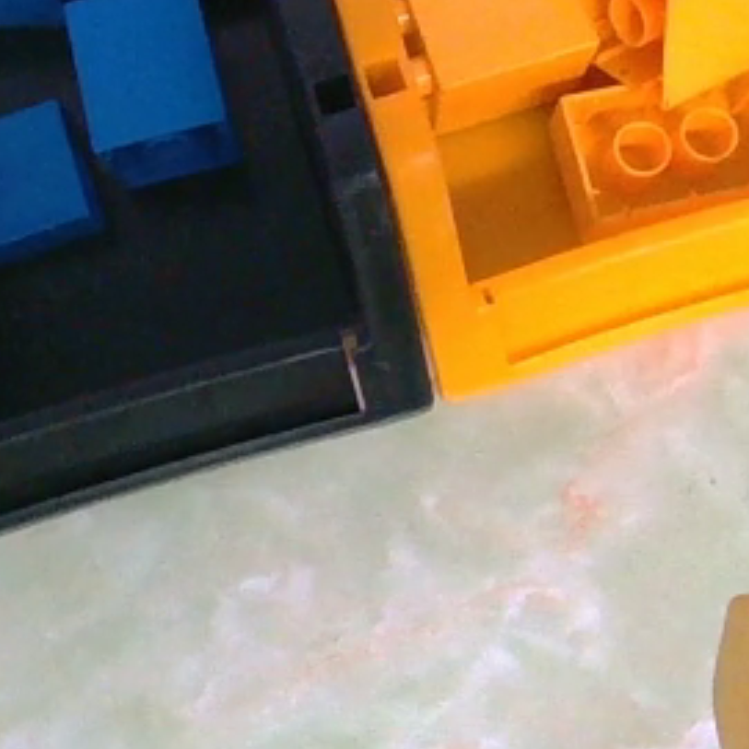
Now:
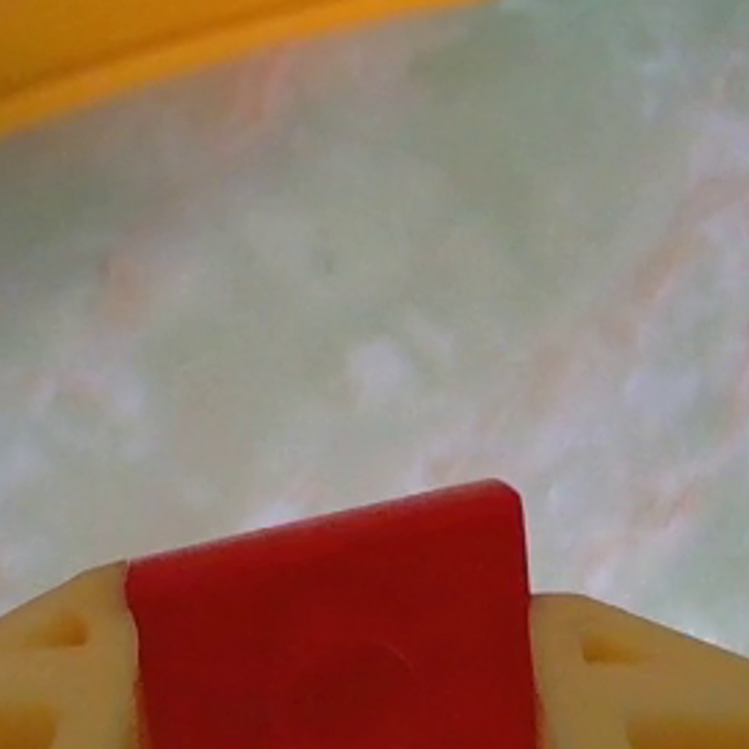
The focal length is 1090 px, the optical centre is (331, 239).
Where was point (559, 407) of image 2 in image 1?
out of view
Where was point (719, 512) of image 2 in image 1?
out of view
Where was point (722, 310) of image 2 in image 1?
out of view
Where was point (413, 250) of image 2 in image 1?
out of view
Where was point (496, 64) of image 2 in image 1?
out of view
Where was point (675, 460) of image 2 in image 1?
out of view
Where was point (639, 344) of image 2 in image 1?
out of view
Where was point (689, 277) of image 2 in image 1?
out of view
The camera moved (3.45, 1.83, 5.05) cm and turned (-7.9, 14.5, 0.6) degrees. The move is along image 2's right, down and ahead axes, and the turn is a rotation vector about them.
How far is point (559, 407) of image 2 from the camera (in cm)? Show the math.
Match in image 1: out of view, so can't triangulate
Estimated depth ≈ 23.6 cm
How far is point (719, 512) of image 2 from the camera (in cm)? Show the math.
Match in image 1: out of view, so can't triangulate
Estimated depth ≈ 24.1 cm
